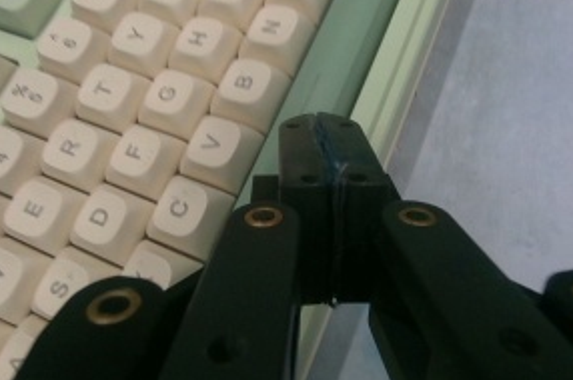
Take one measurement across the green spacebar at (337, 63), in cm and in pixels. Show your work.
Actual size ~ 1.6 cm
Endpoints: (310, 50), (362, 75)
Size in the image = sqrt((362 - 310)**2 + (75 - 50)**2) = 58 px
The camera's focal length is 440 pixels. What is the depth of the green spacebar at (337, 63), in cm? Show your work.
Distance from the camera = focal length * actual size / size in the image = 440 * 1.6 / 58 = 12.1 cm
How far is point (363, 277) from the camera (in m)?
0.089
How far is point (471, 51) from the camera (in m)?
0.141
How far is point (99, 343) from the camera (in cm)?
5.6
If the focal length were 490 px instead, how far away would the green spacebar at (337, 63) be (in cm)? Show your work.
Distance from the camera = focal length * actual size / size in the image = 490 * 1.6 / 58 = 13.5 cm
